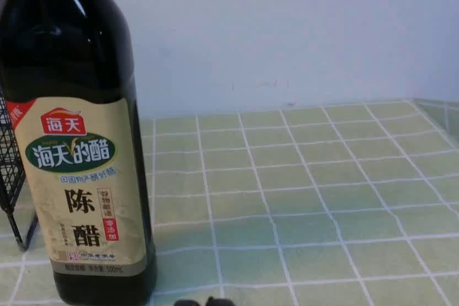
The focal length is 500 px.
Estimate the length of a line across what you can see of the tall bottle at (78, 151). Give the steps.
True size ≈ 6.6 cm
Opposite edges: (21, 158), (141, 145)
Size in the image = √((141 - 21)² + (158 - 145)²) = 121 px
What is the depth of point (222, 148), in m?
0.52
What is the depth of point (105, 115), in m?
0.26
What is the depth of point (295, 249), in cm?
38.5
